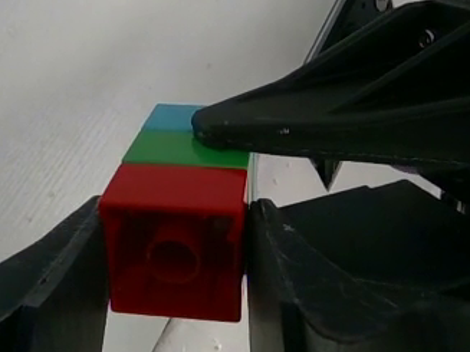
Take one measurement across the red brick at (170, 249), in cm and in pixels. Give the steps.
True span ≈ 3.6 cm
Endpoints: (167, 316), (175, 165)
Apparent span = √((175 − 167)² + (316 − 165)²) = 151 px
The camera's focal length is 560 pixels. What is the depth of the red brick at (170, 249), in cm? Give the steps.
Distance from the camera = focal length × true span ÷ apparent span = 560 × 3.6 ÷ 151 = 13.4 cm
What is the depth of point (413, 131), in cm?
12.4
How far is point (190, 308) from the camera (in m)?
0.134
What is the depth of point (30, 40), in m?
0.270
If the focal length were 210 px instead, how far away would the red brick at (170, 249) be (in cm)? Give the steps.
Distance from the camera = focal length × true span ÷ apparent span = 210 × 3.6 ÷ 151 = 5.0 cm
